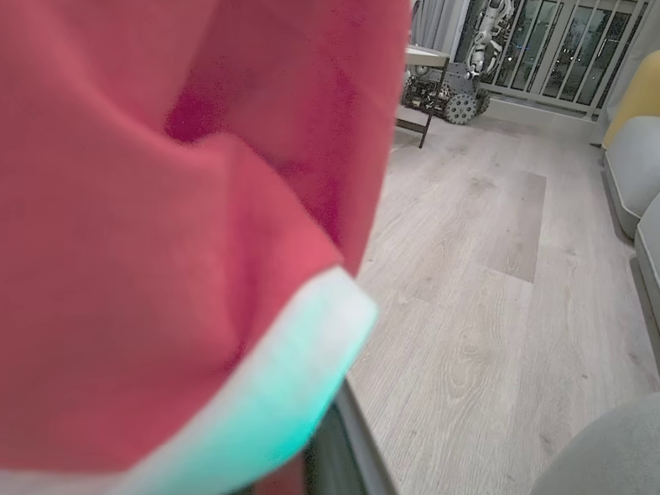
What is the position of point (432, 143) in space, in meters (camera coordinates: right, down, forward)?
(0.591, -0.610, 2.538)

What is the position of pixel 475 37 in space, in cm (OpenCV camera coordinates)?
(102.9, -150.3, 310.4)

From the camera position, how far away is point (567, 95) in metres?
3.570

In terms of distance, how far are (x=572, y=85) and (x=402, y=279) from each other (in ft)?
10.511

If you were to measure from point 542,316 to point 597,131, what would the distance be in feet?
9.110

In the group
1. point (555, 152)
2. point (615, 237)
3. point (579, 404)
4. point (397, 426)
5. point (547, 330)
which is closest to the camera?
point (397, 426)

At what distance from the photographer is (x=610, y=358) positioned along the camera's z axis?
1.063 m

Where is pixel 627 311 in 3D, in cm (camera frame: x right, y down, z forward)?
(81.5, 17.6, 126.5)

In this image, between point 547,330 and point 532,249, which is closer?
point 547,330

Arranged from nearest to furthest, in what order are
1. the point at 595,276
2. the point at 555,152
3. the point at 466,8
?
the point at 595,276 < the point at 555,152 < the point at 466,8

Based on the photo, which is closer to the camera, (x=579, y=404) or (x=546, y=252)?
(x=579, y=404)

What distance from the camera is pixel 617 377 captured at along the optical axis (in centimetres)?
100.6

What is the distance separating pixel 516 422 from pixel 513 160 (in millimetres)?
1963

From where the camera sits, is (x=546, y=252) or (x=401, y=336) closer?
(x=401, y=336)

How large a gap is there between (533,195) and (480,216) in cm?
49.7

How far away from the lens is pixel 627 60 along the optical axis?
124.09 inches

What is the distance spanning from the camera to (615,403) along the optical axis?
0.928 m

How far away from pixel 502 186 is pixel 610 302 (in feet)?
2.886

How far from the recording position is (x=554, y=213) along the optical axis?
6.112 feet

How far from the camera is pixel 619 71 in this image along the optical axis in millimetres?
3298

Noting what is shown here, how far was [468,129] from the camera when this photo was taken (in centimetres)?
305.2

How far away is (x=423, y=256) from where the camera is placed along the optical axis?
1330 millimetres

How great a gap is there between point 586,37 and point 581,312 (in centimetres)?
308.5
